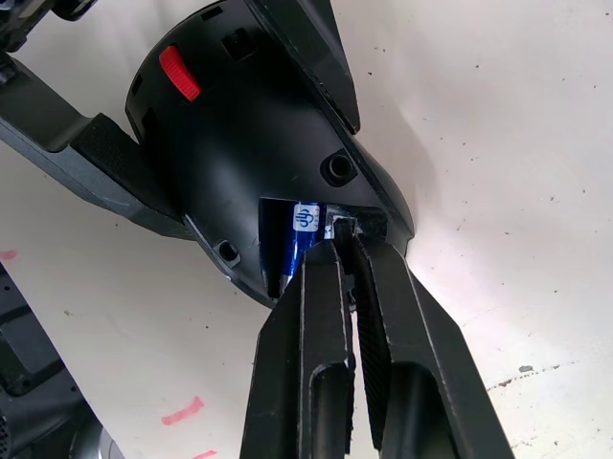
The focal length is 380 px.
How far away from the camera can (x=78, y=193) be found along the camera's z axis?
10.4cm

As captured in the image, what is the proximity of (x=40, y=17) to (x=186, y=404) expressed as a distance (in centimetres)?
13.9

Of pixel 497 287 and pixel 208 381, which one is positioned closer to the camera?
pixel 497 287

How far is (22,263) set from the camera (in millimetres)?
154

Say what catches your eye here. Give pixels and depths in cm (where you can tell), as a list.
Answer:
- receiver (342,229): 10.5 cm
- battery (299,244)

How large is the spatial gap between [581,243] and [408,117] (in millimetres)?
67

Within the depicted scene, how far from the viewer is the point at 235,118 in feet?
0.342

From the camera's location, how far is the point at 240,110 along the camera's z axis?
0.104 m

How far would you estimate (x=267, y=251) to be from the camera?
0.111 metres

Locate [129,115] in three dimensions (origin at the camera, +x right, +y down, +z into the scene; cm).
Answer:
(-5.8, -3.7, 12.4)

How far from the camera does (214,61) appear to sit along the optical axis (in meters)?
0.107

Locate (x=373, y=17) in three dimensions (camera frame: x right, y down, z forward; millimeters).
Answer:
(21, -65, 116)

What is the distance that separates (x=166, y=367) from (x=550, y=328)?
5.53 inches

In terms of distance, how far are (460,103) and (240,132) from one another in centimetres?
6.8

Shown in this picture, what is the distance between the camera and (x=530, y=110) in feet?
0.366

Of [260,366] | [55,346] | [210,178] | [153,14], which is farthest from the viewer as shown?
[55,346]

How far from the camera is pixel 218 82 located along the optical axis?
0.348ft

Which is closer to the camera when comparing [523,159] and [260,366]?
[260,366]
